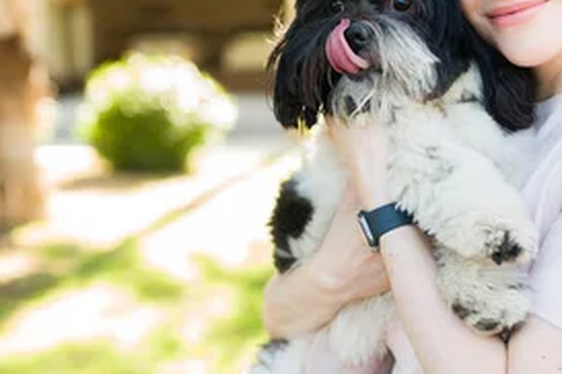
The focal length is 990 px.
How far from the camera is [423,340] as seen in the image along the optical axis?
56.6 inches

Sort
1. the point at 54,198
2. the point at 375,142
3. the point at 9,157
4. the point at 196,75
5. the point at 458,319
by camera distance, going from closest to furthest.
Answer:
the point at 458,319, the point at 375,142, the point at 9,157, the point at 54,198, the point at 196,75

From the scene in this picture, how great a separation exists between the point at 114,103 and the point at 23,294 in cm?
689

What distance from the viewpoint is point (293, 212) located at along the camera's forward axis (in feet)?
7.08

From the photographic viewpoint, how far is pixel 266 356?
7.39 ft

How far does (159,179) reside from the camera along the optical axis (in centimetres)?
1341

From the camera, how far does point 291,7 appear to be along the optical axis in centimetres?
214

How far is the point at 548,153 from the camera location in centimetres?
165

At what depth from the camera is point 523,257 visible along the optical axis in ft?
5.29

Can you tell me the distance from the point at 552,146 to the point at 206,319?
5.53 meters

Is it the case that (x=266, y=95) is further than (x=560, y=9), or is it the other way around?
(x=266, y=95)

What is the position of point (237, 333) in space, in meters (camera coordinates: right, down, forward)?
(-0.29, 0.99, 6.69)

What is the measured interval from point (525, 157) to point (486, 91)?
0.50ft

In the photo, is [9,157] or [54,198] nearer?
[9,157]

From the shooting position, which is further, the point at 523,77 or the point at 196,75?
the point at 196,75

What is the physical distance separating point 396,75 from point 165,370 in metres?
4.47

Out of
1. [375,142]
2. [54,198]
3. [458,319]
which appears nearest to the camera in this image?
[458,319]

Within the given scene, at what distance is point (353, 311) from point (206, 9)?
3126 cm

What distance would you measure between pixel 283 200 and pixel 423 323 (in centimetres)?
80

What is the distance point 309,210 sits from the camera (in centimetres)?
213

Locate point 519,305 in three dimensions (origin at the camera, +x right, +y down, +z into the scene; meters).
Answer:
(0.38, 0.19, 1.56)

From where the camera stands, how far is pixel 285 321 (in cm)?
207

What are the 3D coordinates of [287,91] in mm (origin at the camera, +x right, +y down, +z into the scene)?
(12, -187, 1940)
